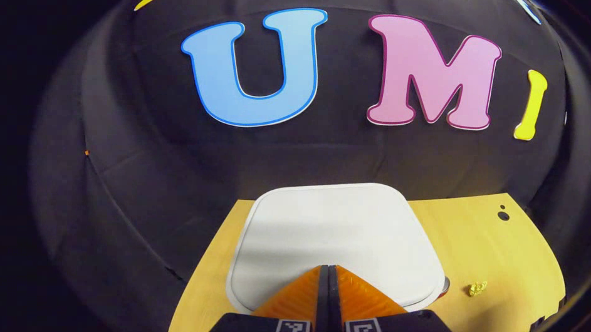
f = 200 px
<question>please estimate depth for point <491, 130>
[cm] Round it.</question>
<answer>37 cm</answer>
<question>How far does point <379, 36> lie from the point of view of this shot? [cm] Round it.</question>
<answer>31 cm</answer>
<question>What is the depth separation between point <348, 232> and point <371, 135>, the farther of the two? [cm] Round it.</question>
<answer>27 cm</answer>
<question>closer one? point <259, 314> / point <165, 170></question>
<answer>point <259, 314></answer>
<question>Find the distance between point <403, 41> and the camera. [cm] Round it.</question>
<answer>31 cm</answer>
